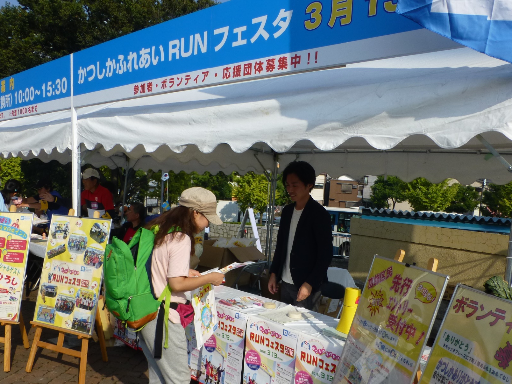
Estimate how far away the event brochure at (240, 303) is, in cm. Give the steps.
Endpoints: (217, 302), (262, 302)
Physical span ≈ 32.8 cm
Apparent span = 262 - 217 = 45 px
Focal length ≈ 450 px
Distance from the camera = focal length × physical span / apparent span = 450 × 32.8 / 45 = 328.0 cm
